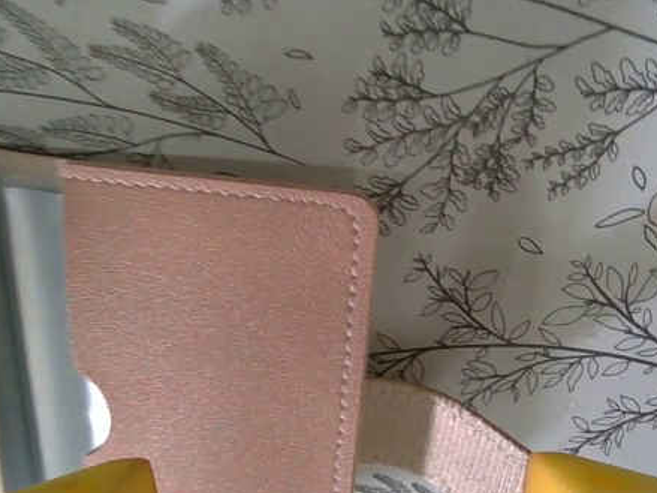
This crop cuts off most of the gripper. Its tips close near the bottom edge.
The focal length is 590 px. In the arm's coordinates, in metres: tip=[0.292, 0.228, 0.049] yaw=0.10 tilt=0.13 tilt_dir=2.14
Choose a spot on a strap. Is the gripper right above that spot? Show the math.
Strap: pixel (416, 430)
Going straight down, the gripper lands at: (345, 412)
Error right in the image ≈ 0.016 m
Error up in the image ≈ -0.014 m
Image right, in the arm's axes = (cos(yaw), sin(yaw)) = (cos(0.10), sin(0.10)) = (0.995, 0.100)
Image up, in the arm's axes = (-sin(yaw), cos(yaw)) = (-0.100, 0.995)
Move = error right * image right + error up * image up = 0.016 * (0.995, 0.100) + (-0.014) * (-0.100, 0.995) = (0.017, -0.012) m
Target = tip + move = (0.292, 0.228) + (0.017, -0.012) = (0.309, 0.216) m
Length of the move = sqrt(0.017^2 + (-0.012)^2) = 0.021 m
Lined up (within 0.02 m)? 0.021 >= 0.02, so no
